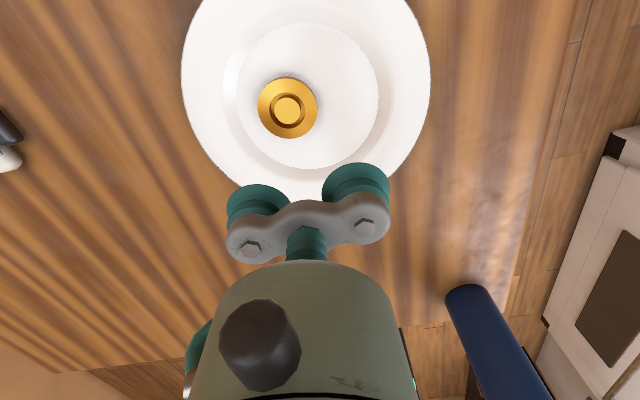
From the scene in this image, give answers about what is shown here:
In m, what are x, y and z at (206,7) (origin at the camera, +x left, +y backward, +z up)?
(0.093, -0.223, 0.157)

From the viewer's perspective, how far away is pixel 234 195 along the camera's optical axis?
0.421ft

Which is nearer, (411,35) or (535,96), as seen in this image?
(411,35)

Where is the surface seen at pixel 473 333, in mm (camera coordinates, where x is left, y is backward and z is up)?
(-221, -392, -192)

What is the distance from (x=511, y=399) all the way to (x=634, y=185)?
47.22 inches

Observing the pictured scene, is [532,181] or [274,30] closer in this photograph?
[274,30]

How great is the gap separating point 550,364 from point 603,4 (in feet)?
7.34

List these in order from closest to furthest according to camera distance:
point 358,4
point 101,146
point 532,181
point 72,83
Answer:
point 358,4
point 72,83
point 101,146
point 532,181

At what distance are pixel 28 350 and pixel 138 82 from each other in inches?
26.60

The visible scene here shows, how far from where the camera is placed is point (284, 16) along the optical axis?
233 mm

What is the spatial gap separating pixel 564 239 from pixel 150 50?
1869mm

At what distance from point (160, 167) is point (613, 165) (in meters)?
1.55

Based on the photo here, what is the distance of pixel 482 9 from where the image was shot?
23.9 centimetres

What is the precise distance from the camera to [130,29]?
246 mm

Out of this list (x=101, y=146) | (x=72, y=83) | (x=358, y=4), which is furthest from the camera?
(x=101, y=146)

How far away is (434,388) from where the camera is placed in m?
2.44

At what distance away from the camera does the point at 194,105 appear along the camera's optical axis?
0.879ft

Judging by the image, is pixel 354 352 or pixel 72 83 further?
pixel 72 83

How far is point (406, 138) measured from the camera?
0.29 metres

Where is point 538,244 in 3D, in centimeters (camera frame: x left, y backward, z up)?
(-114.9, -143.3, -23.4)

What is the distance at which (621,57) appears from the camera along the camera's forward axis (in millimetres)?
933

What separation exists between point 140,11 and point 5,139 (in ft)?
0.68

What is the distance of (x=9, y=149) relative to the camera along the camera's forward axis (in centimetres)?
30.3
